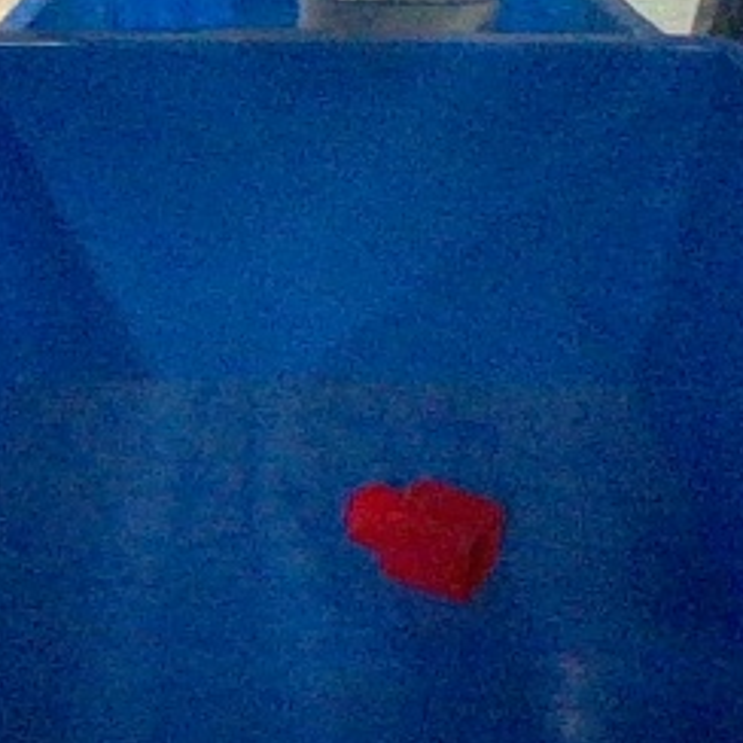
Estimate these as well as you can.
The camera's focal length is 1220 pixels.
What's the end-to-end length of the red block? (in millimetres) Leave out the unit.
65
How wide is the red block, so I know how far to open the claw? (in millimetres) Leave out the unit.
47
